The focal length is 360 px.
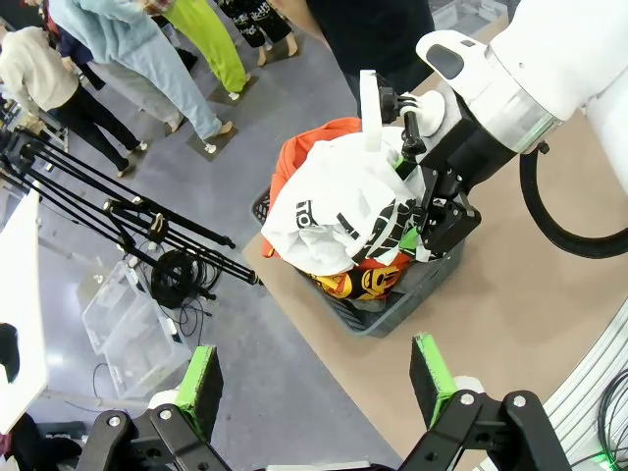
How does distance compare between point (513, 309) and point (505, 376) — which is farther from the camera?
point (513, 309)

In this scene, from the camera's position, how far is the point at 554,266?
48.4 centimetres

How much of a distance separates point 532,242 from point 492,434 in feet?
1.73

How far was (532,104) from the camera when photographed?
215mm

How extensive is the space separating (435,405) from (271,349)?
1558 mm

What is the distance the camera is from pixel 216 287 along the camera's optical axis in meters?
1.82

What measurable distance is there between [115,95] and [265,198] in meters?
3.89

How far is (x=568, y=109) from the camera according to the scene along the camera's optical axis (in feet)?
0.68

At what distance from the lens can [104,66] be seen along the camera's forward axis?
5.958 feet

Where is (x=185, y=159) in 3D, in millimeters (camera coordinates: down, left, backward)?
(-542, 894, -2343)

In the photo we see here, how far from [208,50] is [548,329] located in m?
2.36

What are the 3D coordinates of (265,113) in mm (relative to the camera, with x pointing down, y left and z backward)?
(-801, 312, -2197)

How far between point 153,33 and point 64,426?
8.023 feet

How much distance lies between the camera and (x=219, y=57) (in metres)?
2.10

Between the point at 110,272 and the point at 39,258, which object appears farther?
the point at 39,258

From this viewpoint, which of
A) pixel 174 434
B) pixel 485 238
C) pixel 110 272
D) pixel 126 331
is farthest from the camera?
pixel 110 272

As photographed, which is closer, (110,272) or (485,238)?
(485,238)

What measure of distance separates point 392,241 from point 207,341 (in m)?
1.57

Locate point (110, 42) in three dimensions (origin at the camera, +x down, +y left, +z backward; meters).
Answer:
(-0.942, 0.985, -1.339)

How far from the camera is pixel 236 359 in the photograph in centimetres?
161.4

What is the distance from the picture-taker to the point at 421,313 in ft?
1.79

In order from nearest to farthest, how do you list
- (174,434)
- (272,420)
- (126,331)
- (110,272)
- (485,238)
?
(174,434) → (485,238) → (272,420) → (126,331) → (110,272)

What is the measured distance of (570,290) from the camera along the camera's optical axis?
1.505ft
